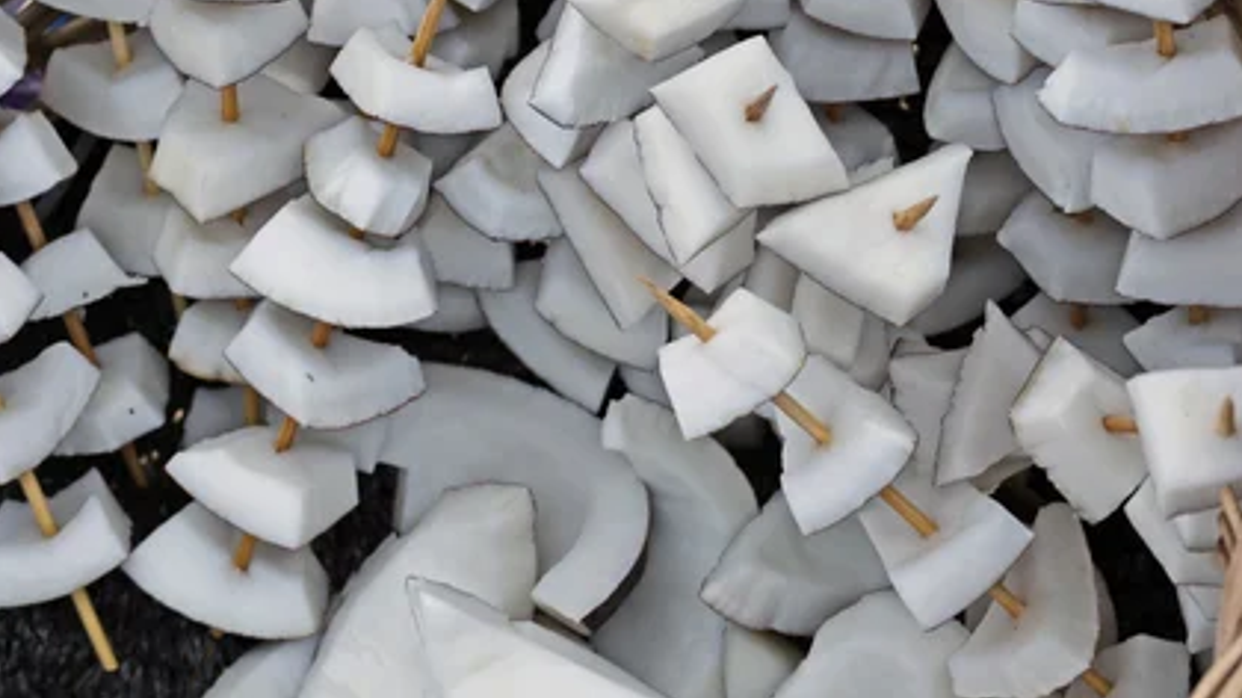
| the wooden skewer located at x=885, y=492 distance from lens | 92.8 centimetres |
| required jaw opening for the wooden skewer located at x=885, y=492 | 0.4 centimetres |
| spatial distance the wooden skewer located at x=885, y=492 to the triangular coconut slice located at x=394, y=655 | 14.8 centimetres |
